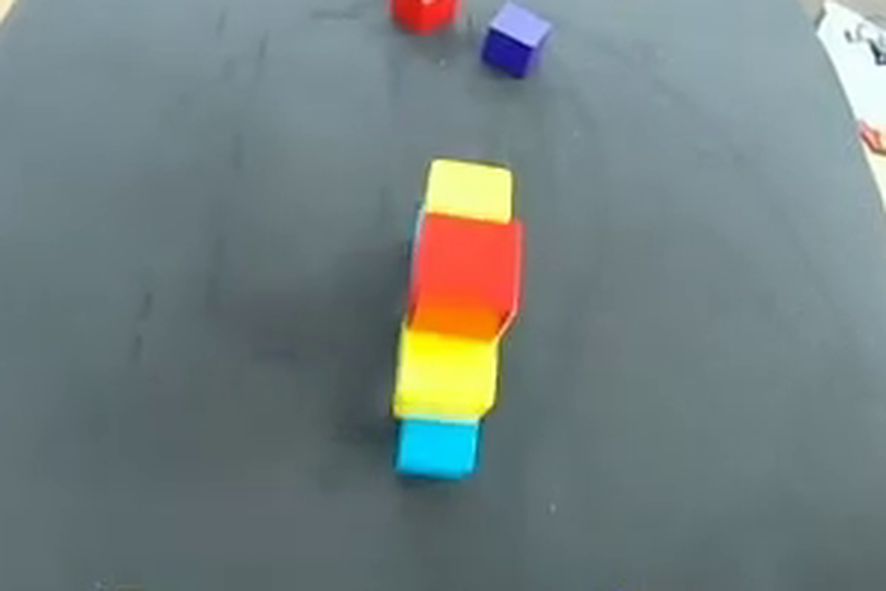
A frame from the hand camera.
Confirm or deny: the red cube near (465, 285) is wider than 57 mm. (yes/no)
No
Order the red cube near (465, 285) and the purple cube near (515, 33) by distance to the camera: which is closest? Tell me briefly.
Pretty sure it's the red cube.
